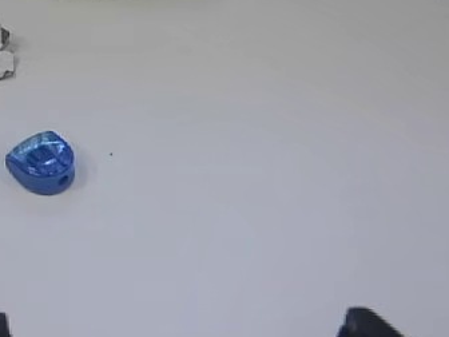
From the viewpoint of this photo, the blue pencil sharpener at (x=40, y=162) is 406 millimetres away.
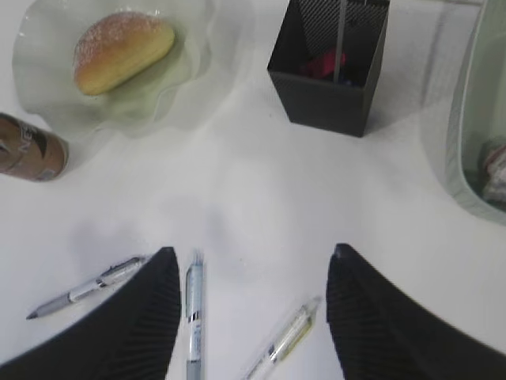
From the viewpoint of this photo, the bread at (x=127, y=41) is 385 millimetres away.
